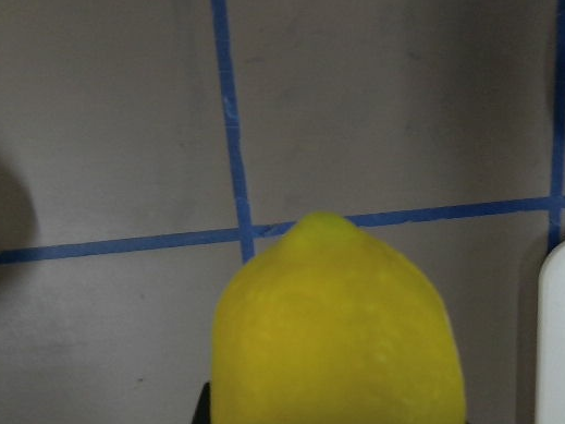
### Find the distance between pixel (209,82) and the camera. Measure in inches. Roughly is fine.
Approx. 13 in.

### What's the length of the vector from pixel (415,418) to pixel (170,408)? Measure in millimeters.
Approx. 337 mm.

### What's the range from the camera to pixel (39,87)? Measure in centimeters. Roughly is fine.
Approx. 33 cm.

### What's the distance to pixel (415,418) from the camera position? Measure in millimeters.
Approx. 103 mm.

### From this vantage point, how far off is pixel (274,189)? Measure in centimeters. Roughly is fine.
Approx. 36 cm.

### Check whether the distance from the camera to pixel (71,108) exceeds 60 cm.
No.

